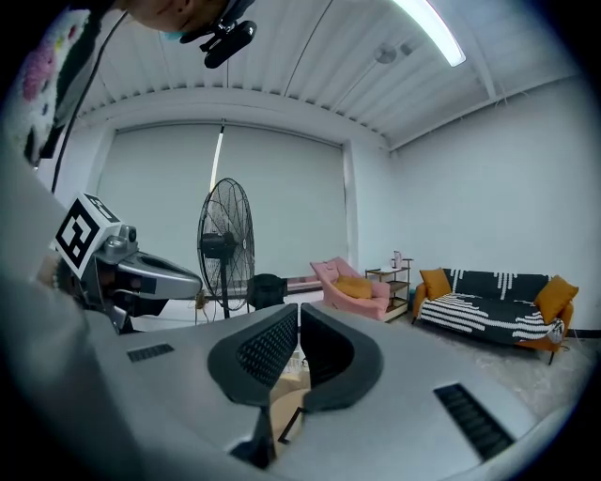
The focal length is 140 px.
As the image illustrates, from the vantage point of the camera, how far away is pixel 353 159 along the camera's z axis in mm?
1868

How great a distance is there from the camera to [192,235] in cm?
129.4

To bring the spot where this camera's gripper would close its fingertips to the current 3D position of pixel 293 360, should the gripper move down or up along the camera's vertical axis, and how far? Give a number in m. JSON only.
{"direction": "down", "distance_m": 0.461}

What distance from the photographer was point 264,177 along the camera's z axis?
1596mm

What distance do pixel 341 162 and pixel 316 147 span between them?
45.2 centimetres

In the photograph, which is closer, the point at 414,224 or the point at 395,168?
the point at 414,224

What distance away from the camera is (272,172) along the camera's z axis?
5.369 feet

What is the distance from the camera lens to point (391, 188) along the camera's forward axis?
2156 millimetres

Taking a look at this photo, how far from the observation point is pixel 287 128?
5.600 feet

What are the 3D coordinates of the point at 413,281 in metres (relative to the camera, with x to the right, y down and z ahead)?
(1.834, 0.731, 1.911)

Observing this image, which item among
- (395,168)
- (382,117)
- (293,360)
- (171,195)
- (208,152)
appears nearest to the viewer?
(293,360)

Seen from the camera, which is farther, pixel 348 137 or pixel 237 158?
pixel 348 137

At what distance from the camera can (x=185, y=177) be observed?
126.9cm

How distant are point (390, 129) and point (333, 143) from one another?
1103 millimetres

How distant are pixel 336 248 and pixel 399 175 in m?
1.843

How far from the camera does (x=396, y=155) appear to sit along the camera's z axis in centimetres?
216.4

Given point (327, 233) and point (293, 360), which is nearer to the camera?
point (293, 360)

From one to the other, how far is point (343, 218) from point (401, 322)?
164.1cm

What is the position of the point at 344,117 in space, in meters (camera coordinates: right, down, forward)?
(0.664, -1.846, 1.776)

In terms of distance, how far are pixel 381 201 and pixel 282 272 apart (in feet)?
5.964

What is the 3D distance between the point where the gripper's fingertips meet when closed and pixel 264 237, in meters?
1.511

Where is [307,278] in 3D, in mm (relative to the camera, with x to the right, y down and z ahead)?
(86, 584, 1932)

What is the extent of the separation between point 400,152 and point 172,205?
3567 millimetres

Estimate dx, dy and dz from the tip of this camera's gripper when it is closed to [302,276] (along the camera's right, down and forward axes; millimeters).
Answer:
(25, 437, 1594)

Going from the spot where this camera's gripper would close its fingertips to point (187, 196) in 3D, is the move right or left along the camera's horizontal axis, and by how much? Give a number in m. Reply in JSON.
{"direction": "left", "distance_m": 1.240}

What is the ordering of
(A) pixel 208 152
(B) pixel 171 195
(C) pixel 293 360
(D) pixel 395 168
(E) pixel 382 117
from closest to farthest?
(C) pixel 293 360, (B) pixel 171 195, (A) pixel 208 152, (E) pixel 382 117, (D) pixel 395 168

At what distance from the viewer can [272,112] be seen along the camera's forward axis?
4.597 ft
